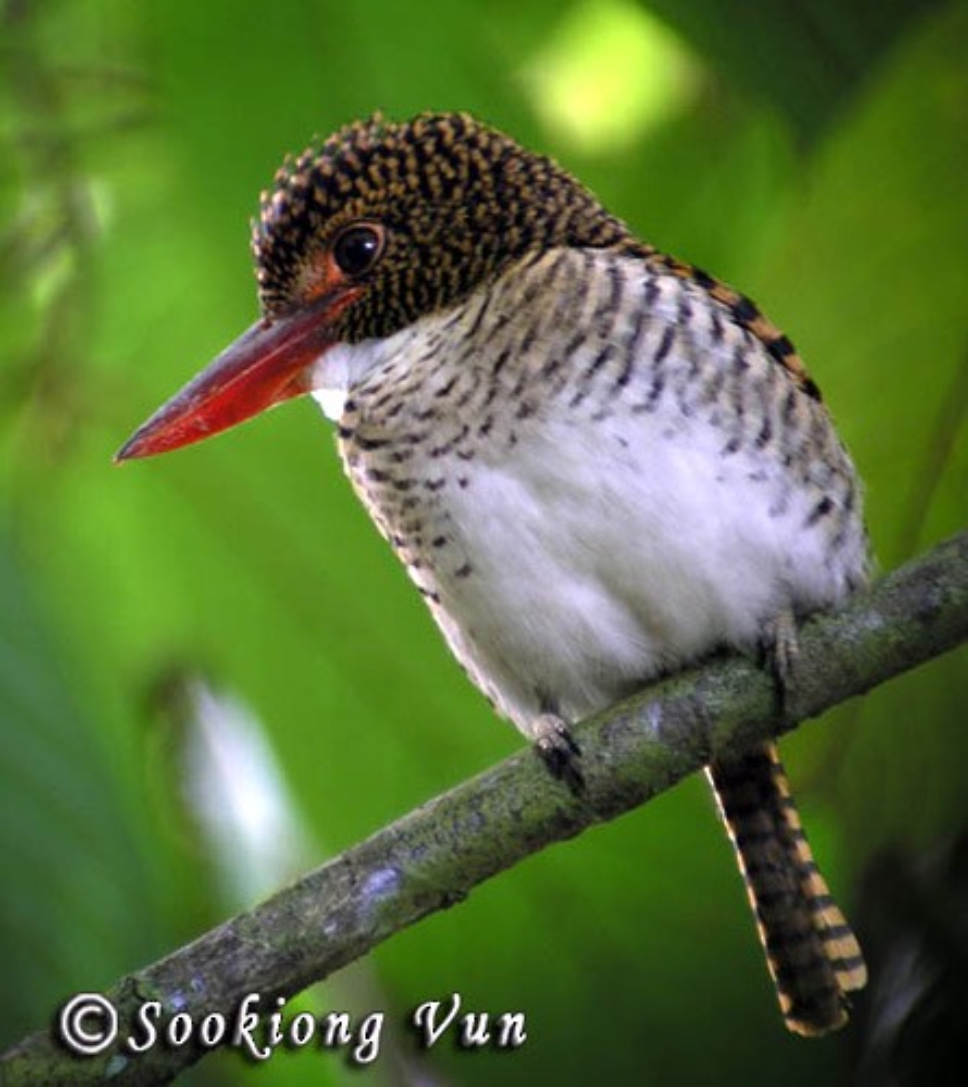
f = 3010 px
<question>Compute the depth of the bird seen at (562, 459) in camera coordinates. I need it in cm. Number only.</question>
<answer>46.3</answer>
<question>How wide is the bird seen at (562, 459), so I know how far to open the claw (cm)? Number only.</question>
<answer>6.9</answer>
